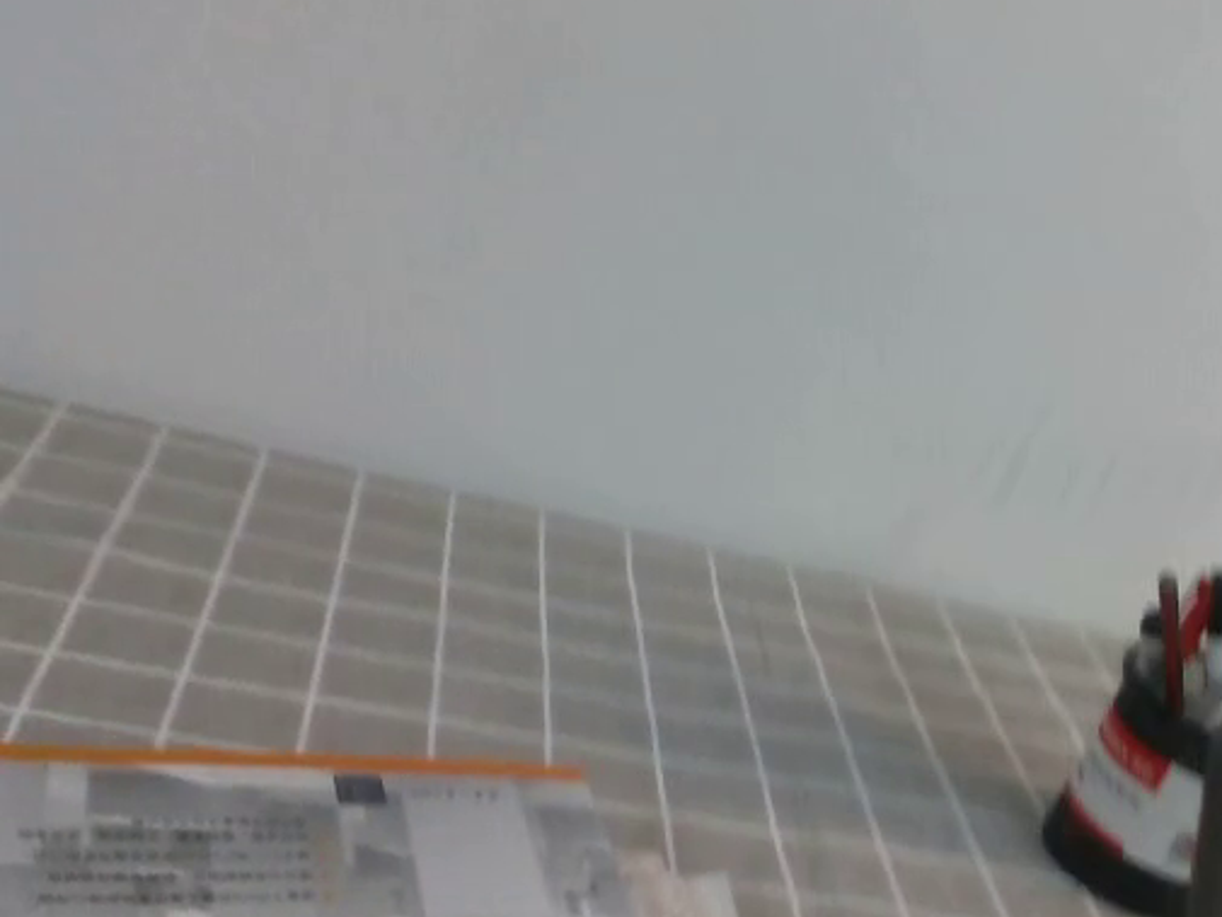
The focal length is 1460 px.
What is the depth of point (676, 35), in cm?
69.4
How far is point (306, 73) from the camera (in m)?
0.68
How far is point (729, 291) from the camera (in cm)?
75.7
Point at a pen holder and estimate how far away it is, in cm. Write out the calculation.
Position in the image: (1121, 828)
Edge pixels: (1100, 896), (1188, 718)
Span in the image = sqrt((1188 - 1100)^2 + (896 - 718)^2) = 199 px
True span ≈ 8.7 cm
Depth = focal length * true span / span in the image = 1460 * 8.7 / 199 = 63.8 cm
